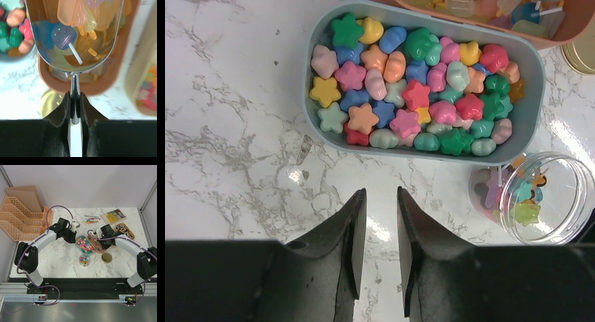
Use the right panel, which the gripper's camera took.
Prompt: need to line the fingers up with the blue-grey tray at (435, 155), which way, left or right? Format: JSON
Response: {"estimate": "right"}

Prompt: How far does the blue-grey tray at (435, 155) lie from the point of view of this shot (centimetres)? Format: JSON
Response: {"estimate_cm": 21.2}

